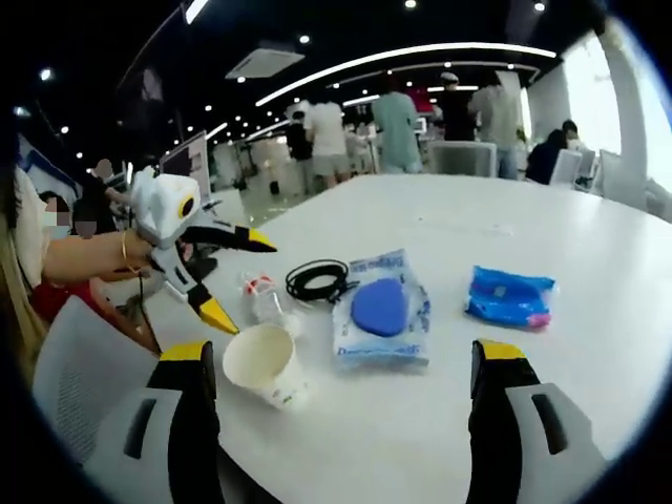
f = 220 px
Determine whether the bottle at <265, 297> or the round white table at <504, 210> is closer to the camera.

The bottle, by the look of it.

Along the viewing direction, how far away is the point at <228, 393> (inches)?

It's roughly 8 in from the lens.

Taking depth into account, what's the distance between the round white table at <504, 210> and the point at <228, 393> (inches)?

approx 29 in

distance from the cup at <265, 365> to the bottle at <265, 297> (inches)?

approx 4 in

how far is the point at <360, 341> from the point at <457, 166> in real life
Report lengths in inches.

It's about 50 in.

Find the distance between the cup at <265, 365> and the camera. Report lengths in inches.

It's about 7 in away.

